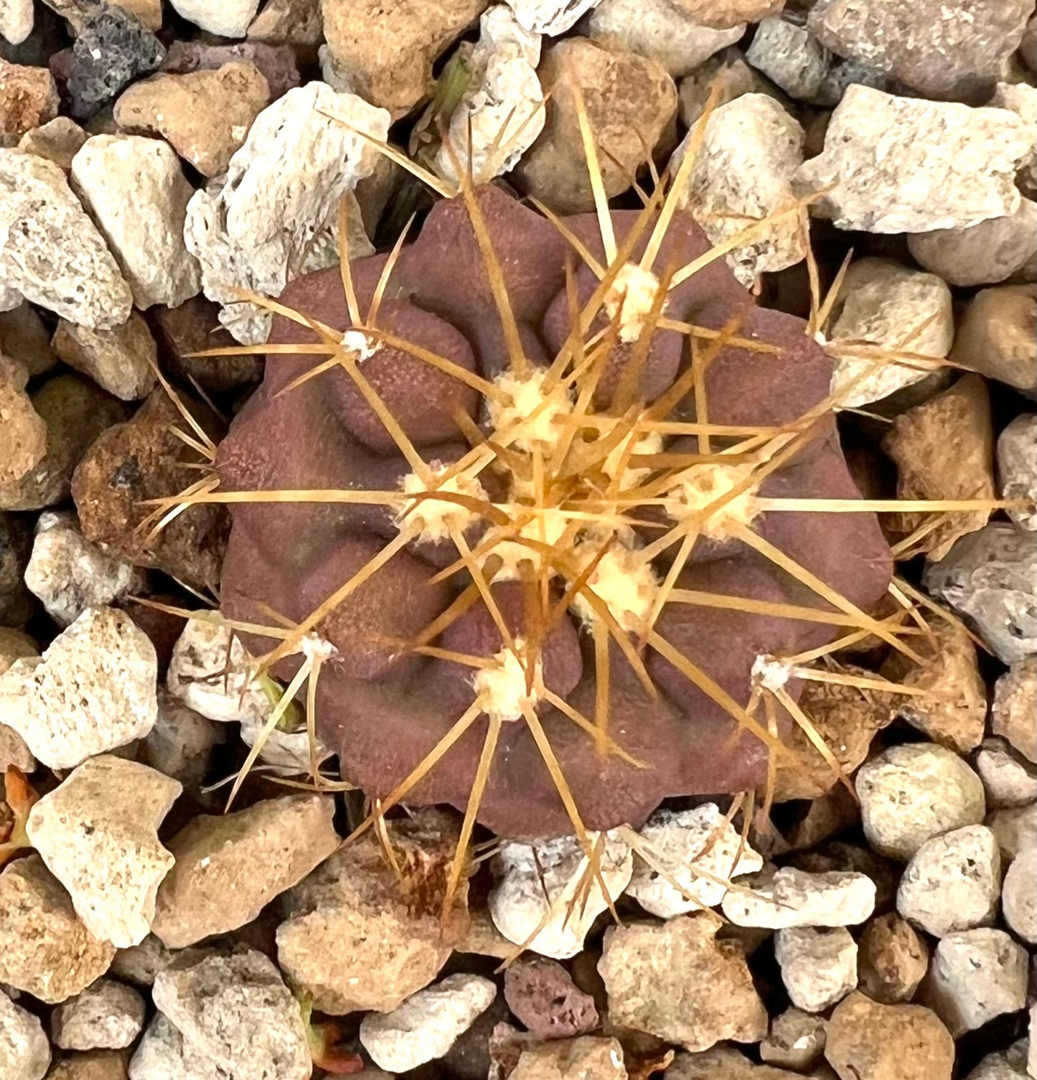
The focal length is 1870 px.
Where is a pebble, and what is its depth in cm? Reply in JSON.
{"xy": [281, 199], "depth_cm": 11.2}
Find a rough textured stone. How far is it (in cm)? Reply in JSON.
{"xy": [914, 164], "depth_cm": 11.3}
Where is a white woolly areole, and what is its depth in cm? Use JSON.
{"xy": [709, 493], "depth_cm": 9.4}
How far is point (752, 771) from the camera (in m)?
0.100
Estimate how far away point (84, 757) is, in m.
0.114
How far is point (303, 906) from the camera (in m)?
0.117
